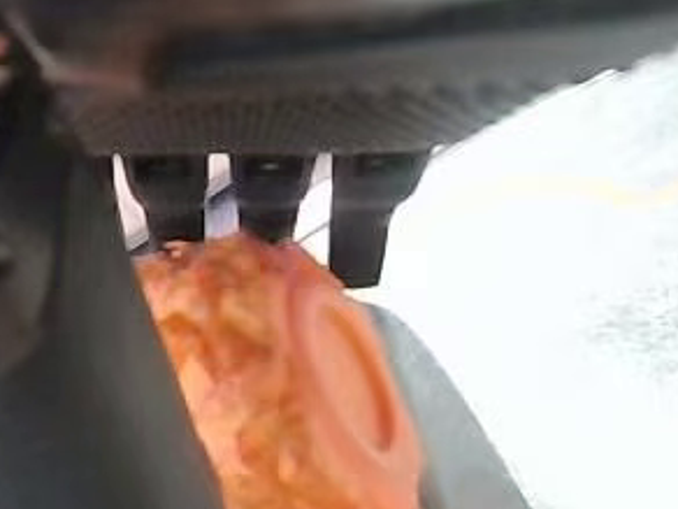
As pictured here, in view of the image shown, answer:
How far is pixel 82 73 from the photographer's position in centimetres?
5.2

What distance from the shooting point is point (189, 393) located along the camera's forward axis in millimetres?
97

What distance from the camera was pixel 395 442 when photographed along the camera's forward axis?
0.110 meters

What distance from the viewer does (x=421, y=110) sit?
6.6 centimetres

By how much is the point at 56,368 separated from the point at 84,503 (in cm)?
1.2

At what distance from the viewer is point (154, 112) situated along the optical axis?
6.0 cm

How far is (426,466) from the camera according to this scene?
122 mm

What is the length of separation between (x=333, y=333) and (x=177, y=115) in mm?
55

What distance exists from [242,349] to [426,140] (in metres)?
0.041

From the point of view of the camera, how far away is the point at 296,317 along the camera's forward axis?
0.104 m

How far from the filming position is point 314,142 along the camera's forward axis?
0.074 meters

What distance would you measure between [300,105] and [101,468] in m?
0.036

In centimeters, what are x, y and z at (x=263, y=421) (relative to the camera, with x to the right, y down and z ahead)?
(-1.0, 2.4, 9.6)

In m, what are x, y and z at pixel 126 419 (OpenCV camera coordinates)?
(-0.018, 0.014, 0.057)

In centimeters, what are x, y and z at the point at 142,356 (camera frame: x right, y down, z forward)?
(-1.7, 0.9, 6.0)

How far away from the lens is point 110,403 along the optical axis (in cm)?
5.5

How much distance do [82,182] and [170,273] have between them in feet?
0.158
